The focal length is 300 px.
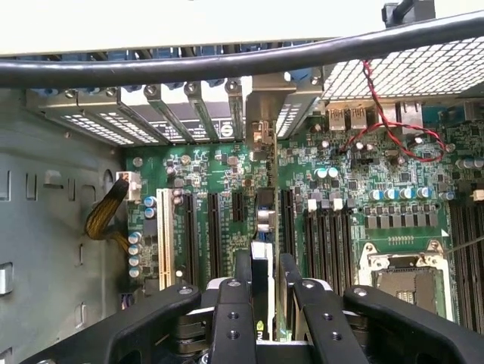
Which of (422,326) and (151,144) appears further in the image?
(151,144)

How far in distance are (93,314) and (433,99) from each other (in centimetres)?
29.8

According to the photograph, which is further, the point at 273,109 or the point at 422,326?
the point at 273,109

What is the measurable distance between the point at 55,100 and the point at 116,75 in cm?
7.1

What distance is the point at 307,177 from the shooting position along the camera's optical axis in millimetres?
254

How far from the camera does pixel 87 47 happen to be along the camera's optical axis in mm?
106

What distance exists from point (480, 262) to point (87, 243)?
31.1 centimetres

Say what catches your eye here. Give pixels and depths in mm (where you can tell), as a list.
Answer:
- black cable (242,61)
- CPU socket (408,276): 246 mm
- green motherboard (219,166): 256 mm
- gpu (262,219)

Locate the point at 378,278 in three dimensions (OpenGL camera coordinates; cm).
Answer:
(11.4, -7.7, -24.6)

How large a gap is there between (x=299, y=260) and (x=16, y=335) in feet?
0.624

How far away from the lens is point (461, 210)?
0.814 ft

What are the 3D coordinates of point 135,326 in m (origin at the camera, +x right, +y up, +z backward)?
(-0.030, -0.040, -0.083)

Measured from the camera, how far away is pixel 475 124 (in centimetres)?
25.6

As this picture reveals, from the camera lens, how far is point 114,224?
0.237 metres

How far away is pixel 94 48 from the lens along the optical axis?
10.6cm

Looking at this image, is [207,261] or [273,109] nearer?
[273,109]

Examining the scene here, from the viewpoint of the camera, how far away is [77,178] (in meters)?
0.197

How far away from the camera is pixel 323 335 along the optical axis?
77 mm
